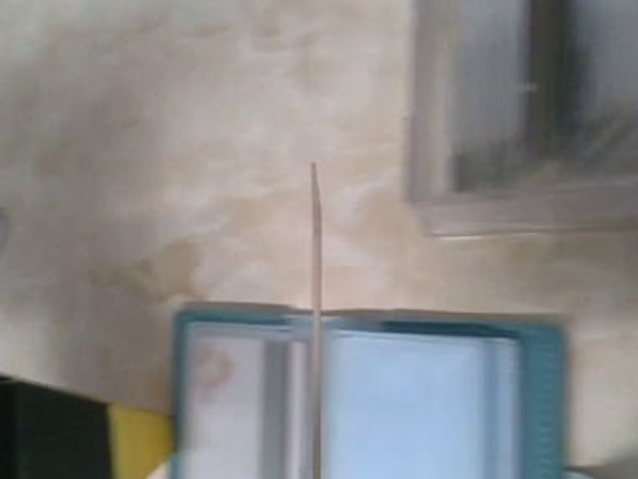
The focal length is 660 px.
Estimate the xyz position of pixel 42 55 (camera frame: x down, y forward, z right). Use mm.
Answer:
(-100, 359, -151)

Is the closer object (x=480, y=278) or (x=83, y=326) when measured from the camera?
(x=480, y=278)

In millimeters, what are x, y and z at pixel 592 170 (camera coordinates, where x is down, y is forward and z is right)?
(-14, 136, 56)

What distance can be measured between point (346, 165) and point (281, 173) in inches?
1.17

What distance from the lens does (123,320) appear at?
0.30 meters

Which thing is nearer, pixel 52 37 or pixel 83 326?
pixel 83 326

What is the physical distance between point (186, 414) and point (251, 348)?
0.04 metres

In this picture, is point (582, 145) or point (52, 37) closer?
point (582, 145)

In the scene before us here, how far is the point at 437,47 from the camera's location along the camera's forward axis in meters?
0.22

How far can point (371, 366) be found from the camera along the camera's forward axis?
0.22m

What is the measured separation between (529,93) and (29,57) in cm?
31.2

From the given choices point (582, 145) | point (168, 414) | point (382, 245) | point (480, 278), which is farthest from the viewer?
point (168, 414)

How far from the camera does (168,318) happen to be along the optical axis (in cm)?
28.2

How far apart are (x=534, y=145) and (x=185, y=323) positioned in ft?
0.57

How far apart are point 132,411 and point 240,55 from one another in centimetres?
14.9

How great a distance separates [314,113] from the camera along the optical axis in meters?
0.25

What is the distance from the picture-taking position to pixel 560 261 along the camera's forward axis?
0.624 feet

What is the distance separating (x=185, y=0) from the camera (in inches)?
11.63

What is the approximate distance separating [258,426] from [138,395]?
7.8cm

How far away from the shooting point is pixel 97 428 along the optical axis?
23.2cm

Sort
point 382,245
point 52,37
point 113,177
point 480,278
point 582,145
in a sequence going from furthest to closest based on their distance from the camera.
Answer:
1. point 52,37
2. point 113,177
3. point 382,245
4. point 480,278
5. point 582,145

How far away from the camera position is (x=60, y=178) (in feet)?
1.11

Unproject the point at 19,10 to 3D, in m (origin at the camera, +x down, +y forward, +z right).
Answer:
(-0.131, 0.378, -0.172)
